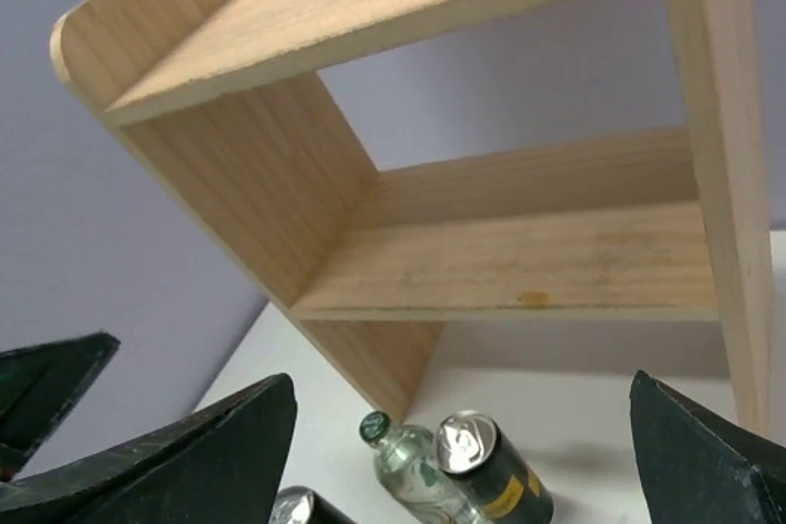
| approach-axis distance from the fingertips to the can at 476,454 | 0.12 meters |
